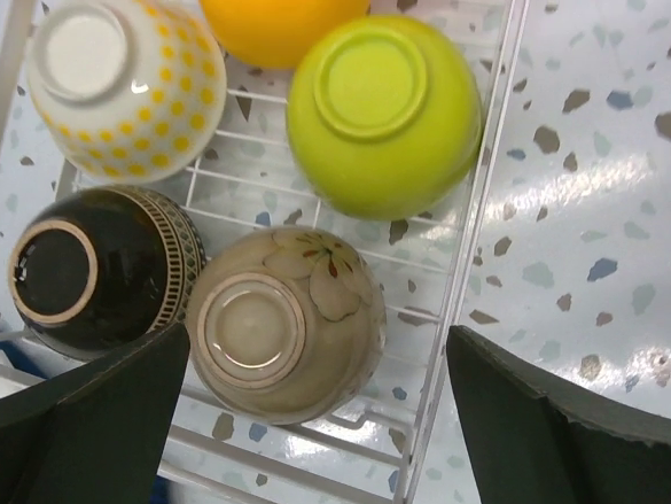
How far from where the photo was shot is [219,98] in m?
0.276

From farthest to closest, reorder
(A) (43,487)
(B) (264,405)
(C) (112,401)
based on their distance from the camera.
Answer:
(B) (264,405), (C) (112,401), (A) (43,487)

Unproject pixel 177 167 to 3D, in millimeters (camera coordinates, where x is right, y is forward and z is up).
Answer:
(-98, 279, 53)

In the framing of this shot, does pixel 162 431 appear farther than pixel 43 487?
Yes

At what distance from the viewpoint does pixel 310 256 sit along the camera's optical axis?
0.217 meters

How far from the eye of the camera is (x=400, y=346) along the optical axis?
0.293 meters

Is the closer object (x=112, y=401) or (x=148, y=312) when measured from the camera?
(x=112, y=401)

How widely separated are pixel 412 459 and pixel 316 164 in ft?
0.475

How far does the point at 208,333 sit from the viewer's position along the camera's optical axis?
0.208 m

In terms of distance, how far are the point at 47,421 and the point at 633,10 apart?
36.3cm

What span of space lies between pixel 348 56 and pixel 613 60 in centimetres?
18.8

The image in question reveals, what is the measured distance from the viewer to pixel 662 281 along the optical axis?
0.264 meters

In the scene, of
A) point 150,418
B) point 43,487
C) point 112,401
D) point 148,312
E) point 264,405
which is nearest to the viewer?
point 43,487

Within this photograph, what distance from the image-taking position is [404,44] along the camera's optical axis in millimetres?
201

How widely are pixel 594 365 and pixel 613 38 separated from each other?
20.6cm

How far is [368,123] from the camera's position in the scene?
0.665ft

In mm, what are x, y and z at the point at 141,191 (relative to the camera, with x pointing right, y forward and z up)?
(-115, 266, 36)

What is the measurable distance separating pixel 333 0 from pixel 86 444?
23.9 cm

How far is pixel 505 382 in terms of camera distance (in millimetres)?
97

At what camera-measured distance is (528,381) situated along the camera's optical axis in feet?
0.307

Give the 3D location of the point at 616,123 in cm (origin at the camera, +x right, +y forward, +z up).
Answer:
(17.6, 27.7, 8.1)

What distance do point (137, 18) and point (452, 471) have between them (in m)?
0.322

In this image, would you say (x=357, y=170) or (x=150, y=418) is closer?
(x=150, y=418)
